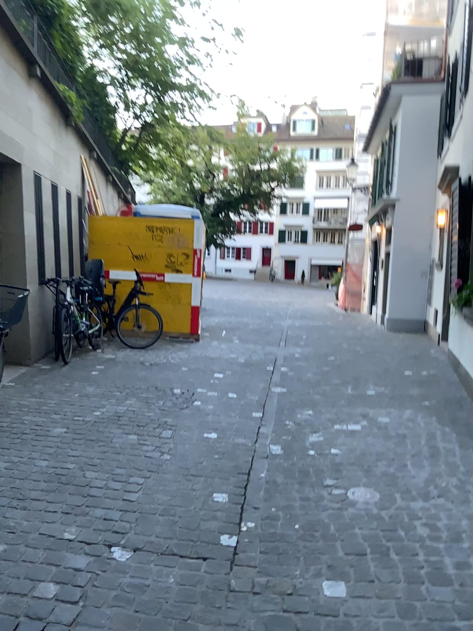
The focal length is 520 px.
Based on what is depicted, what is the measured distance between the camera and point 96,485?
298 cm

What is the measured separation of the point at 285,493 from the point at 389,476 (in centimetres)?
68

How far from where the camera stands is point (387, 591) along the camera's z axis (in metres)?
2.11

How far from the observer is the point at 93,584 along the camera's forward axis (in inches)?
82.6

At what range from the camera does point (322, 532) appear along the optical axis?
2.57 m

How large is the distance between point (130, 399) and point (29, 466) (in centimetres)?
167

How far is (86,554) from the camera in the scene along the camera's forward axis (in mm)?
2297

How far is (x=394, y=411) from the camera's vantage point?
4500mm

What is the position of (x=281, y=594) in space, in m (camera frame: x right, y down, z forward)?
(0.18, 1.15, 2.11)

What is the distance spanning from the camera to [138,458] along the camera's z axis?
3.43 meters

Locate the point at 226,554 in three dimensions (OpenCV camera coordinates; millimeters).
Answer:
(-40, 1116, 2381)

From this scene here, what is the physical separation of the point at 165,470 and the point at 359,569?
140 cm

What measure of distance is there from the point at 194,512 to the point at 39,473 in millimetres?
1017

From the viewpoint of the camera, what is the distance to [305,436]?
399cm

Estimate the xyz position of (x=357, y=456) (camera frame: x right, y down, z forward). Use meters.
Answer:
(0.82, 1.00, 3.55)

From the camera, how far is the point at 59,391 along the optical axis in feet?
16.1
